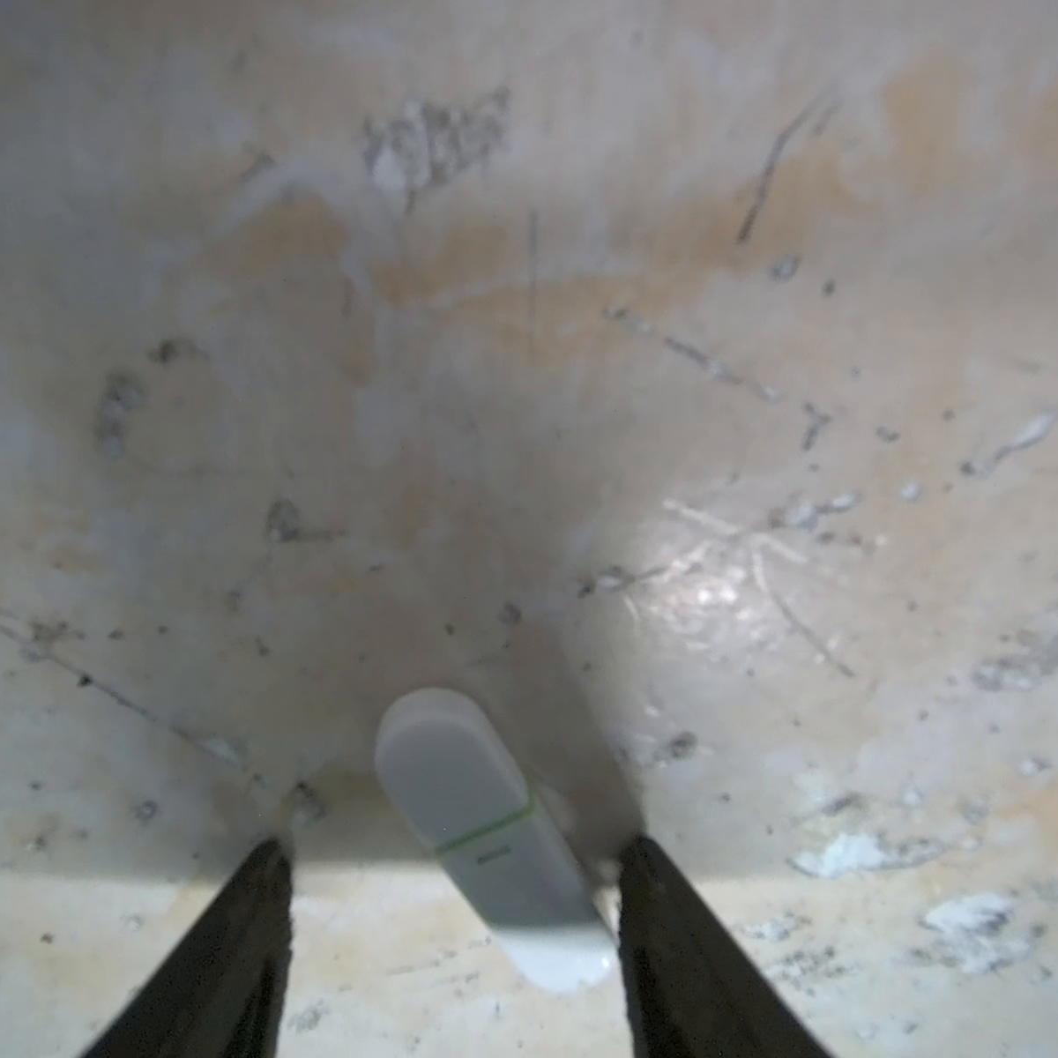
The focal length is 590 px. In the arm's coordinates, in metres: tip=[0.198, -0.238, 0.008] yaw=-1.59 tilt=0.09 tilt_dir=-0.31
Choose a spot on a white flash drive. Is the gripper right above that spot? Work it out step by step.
White flash drive: at (482, 825)
Spot straight below the gripper: (473, 865)
Gap right in the picture ~ 0.002 m
Gap up in the picture ~ 0.015 m
Picture right, in the arm's axes = (cos(yaw), sin(yaw)) = (cos(-1.59), sin(-1.59)) = (-0.019, -1.000)
Picture up, in the arm's axes = (-sin(yaw), cos(yaw)) = (1.000, -0.019)
Move = gap right * picture right + gap up * picture up = 0.002 * (-0.019, -1.000) + 0.015 * (1.000, -0.019) = (0.015, -0.002) m
Target = tip + move = (0.198, -0.238) + (0.015, -0.002) = (0.213, -0.240) m
Distance to move = sqrt(0.015**2 + (-0.002)**2) = 0.015 m
Lined up (within 0.02 m)? 0.015 < 0.02, so yes
